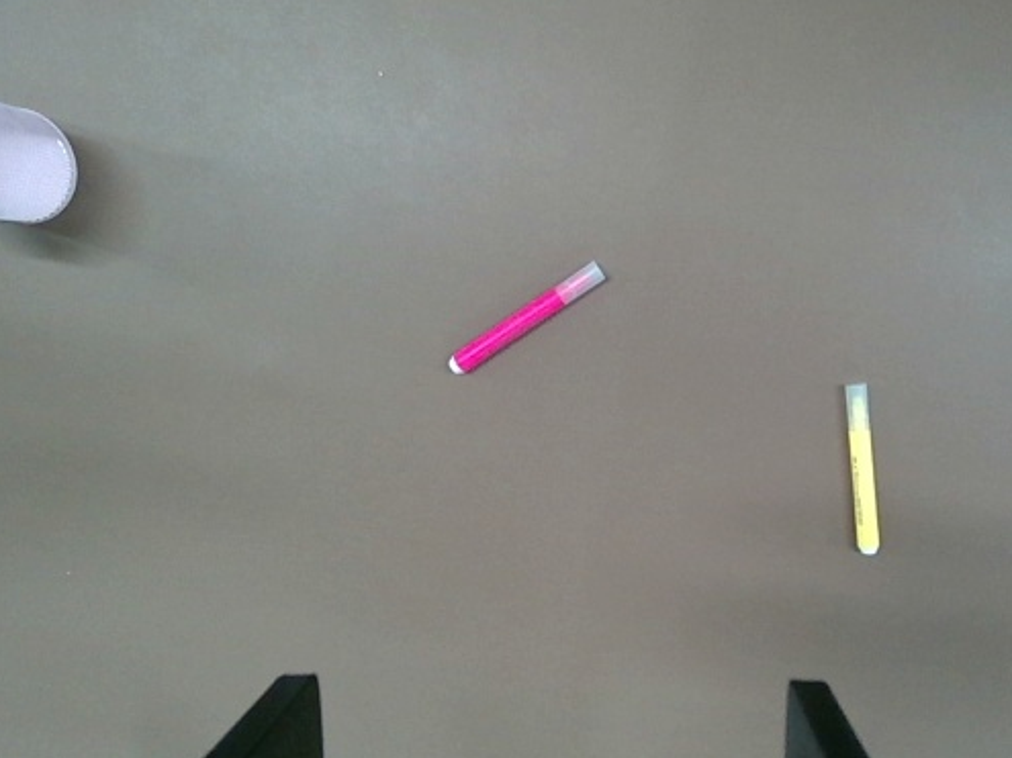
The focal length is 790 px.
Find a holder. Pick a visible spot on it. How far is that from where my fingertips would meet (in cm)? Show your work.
Where the fingertips would meet: at (562, 697), depth ≈ 16.4 cm
Holder: at (7, 160), depth ≈ 51.7 cm
Ahead = object depth - fingertip depth = 51.7 - 16.4 = 35.3 cm
Right of the fingertips ≈ -38.9 cm
Down from the fingertips ≈ -22.4 cm
Straight-line distance = sqrt(ahead^2 + right^2 + down^2) = sqrt(35.3^2 + (-38.9)^2 + (-22.4)^2) = 57.1 cm
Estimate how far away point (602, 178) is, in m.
0.578
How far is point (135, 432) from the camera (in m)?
0.624
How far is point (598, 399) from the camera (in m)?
0.607
